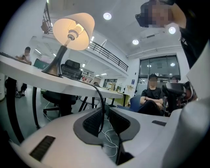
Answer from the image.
- the point at [88, 101] depth from viewpoint (centimeters): 81
- the point at [71, 89] distance to camera (centimeters): 7
- depth of the point at [119, 100] (centimeters): 169
- the point at [120, 79] to the point at [71, 89] straight line (centimeters): 554
- camera-nearest of the point at [134, 41] and the point at [130, 99]: point at [130, 99]
- camera-to-point at [120, 79] distance (centimeters): 527
